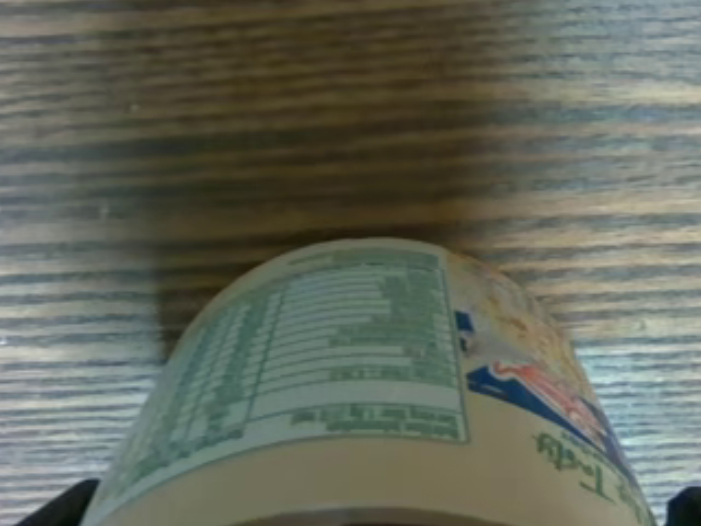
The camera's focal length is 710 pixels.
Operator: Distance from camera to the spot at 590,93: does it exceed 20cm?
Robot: No.
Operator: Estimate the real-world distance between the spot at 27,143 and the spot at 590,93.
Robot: Roughly 8.0cm.
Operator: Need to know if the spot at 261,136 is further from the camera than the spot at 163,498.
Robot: Yes.
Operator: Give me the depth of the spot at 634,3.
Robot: Roughly 9.2cm.
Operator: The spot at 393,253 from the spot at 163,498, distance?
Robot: Roughly 4.8cm.
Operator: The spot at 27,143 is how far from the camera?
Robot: Roughly 10.4cm.
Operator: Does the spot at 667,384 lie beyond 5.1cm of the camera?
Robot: Yes.
